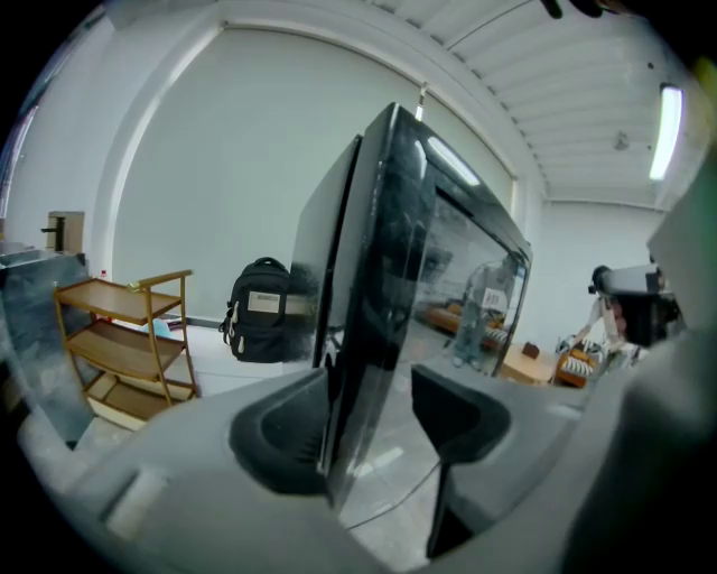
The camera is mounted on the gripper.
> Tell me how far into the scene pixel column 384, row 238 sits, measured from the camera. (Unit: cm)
approx. 7.7 cm
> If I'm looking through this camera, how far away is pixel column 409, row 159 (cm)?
approx. 7.3 cm
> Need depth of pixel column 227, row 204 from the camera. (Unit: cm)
approx. 67.0 cm
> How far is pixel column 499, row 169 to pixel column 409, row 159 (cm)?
approx. 250.0 cm
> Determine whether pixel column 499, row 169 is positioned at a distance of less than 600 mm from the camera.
no
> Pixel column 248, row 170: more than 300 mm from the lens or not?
yes
